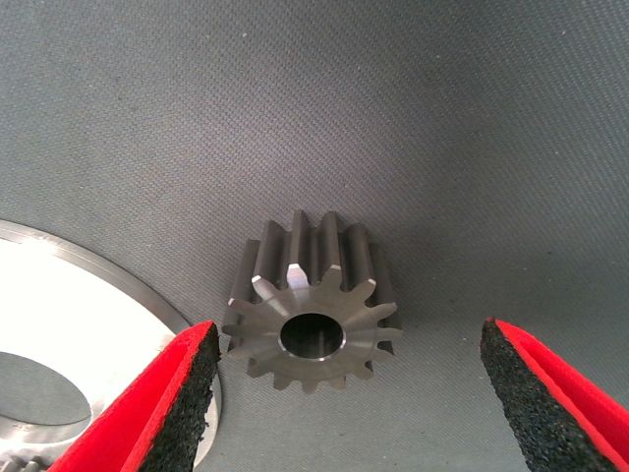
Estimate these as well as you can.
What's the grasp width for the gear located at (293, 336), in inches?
The gear located at (293, 336): about 1.5 in.

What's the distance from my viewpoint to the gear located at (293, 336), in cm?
Roughly 9.3 cm.

